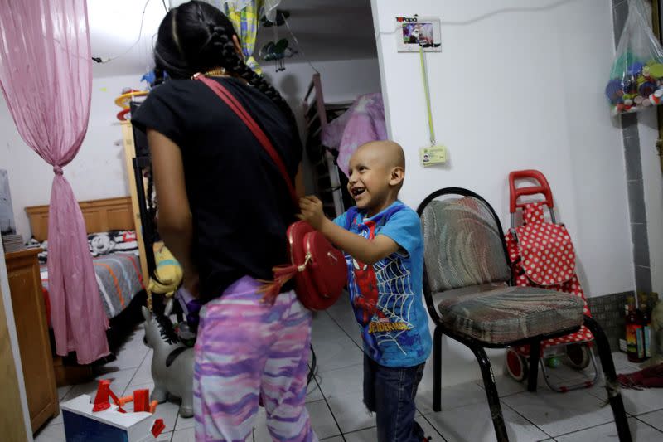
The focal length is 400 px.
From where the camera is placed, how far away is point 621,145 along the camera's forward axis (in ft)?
6.59

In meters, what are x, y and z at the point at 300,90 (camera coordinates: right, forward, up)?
(-0.36, 4.67, 1.52)

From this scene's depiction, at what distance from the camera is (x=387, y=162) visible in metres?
1.18

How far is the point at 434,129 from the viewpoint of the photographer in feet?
5.91

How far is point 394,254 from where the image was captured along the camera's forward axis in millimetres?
1133

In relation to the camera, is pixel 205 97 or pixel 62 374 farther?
pixel 62 374

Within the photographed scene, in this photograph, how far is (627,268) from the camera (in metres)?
2.03

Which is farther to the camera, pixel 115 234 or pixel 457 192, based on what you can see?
pixel 115 234

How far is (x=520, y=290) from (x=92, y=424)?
1599mm

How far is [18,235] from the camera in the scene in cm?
216

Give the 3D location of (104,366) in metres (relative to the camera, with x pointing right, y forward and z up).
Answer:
(-1.51, 2.66, -0.97)

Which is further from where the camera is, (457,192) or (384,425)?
(457,192)

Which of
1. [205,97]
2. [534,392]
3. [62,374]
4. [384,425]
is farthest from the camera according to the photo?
[62,374]

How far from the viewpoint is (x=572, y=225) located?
1949 millimetres

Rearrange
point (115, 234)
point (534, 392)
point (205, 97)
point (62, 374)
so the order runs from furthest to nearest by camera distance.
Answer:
point (115, 234) → point (62, 374) → point (534, 392) → point (205, 97)

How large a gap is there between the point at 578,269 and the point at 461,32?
4.19ft

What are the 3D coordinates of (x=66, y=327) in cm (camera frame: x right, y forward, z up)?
(-145, 218, -58)

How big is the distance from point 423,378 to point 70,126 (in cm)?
225

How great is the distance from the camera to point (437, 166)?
5.90ft

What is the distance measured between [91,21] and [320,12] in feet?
6.21

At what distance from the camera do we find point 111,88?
15.2 ft

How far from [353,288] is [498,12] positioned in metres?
1.53

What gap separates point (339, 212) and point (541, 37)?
6.25ft
